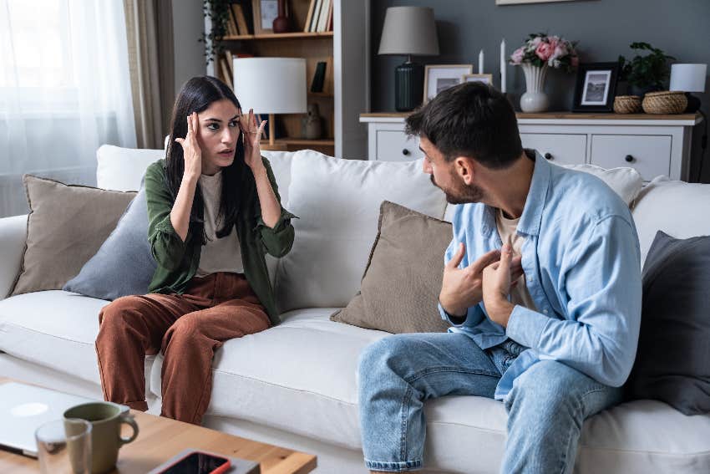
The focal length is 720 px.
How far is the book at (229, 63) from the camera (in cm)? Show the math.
Endpoints: (226, 50), (231, 76)
Actual span ≈ 15.9 cm
Apparent span = √((231 - 226)² + (76 - 50)²) = 26 px
Depth = focal length × actual span / apparent span = 720 × 15.9 / 26 = 440.3 cm
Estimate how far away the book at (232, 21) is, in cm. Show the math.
Endpoints: (229, 7), (235, 35)
Actual span ≈ 17.6 cm
Apparent span = √((235 - 229)² + (35 - 7)²) = 29 px
Depth = focal length × actual span / apparent span = 720 × 17.6 / 29 = 437.0 cm
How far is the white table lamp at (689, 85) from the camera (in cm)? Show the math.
Endpoints: (687, 63), (687, 111)
Actual span ≈ 22.4 cm
Apparent span = 111 - 63 = 48 px
Depth = focal length × actual span / apparent span = 720 × 22.4 / 48 = 336.0 cm
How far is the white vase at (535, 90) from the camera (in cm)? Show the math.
Endpoints: (530, 63), (528, 112)
Actual span ≈ 25.5 cm
Apparent span = √((530 - 528)² + (112 - 63)²) = 49 px
Depth = focal length × actual span / apparent span = 720 × 25.5 / 49 = 374.7 cm
